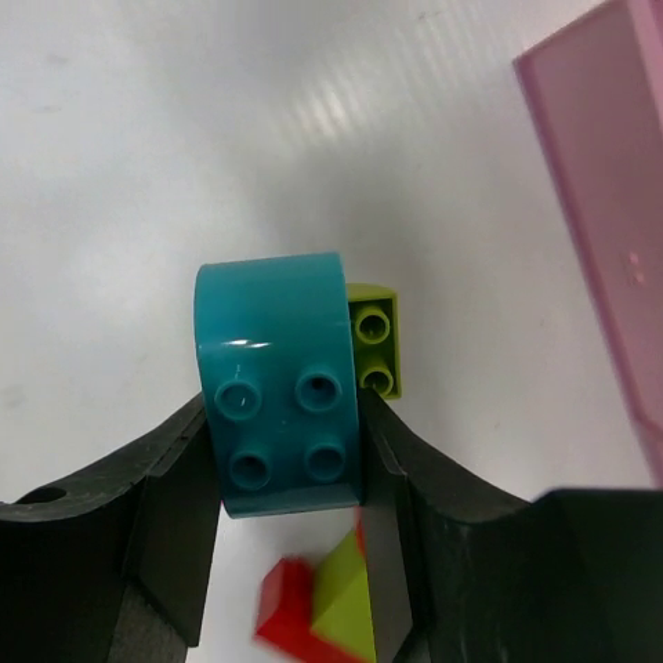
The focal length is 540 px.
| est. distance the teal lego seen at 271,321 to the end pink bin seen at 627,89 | 0.100 meters |
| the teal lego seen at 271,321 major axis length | 0.058 meters |
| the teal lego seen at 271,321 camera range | 0.113 meters |
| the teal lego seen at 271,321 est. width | 0.032 meters |
